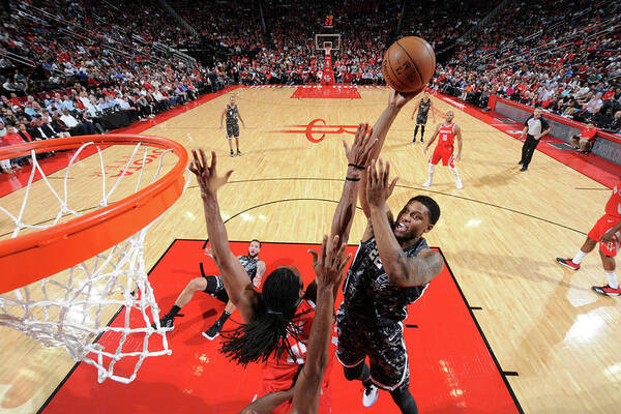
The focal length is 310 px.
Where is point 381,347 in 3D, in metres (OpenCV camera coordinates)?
(0.47, 0.94, 2.05)

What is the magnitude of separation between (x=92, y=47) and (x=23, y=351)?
63.6ft

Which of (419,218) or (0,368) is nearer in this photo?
(419,218)

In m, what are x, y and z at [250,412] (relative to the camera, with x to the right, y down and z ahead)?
(-0.26, 0.91, 1.36)

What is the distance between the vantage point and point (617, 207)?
3.47 meters

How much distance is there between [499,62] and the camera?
65.8 ft

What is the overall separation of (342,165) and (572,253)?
15.3 feet

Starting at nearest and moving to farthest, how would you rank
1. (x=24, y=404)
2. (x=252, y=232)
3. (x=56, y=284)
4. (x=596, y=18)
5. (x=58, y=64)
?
1. (x=56, y=284)
2. (x=24, y=404)
3. (x=252, y=232)
4. (x=58, y=64)
5. (x=596, y=18)

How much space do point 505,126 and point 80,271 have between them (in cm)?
1315

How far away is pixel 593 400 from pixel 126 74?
19.3 m

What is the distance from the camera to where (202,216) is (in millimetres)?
5258

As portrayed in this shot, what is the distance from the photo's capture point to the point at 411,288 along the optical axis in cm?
183

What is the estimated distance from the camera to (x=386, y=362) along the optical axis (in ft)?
6.79

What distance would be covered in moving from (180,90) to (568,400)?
17.8 metres

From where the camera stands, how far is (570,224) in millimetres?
5133

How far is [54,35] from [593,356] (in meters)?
22.4

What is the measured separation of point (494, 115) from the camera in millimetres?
13414

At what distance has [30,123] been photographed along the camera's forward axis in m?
8.41

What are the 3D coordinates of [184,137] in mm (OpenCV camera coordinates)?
(-4027, -2237, 9852)

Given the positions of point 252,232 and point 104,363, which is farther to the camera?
point 252,232

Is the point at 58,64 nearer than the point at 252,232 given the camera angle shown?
No

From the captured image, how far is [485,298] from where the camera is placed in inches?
143

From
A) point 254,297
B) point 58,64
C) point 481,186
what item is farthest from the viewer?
point 58,64
